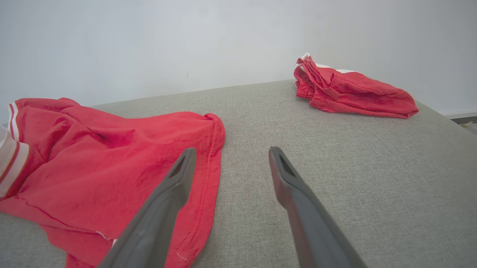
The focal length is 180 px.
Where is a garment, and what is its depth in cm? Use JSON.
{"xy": [340, 91], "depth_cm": 27.4}
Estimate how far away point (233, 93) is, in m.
0.39
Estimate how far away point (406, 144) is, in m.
0.23
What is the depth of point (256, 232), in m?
0.16
